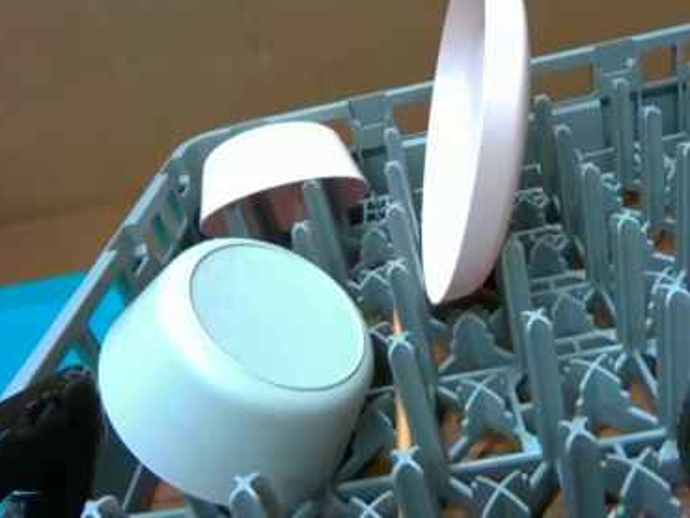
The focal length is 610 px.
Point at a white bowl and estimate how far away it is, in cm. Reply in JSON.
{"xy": [237, 347], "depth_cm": 23.2}
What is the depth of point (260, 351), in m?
0.236
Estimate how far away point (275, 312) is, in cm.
25.9
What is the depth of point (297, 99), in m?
0.623
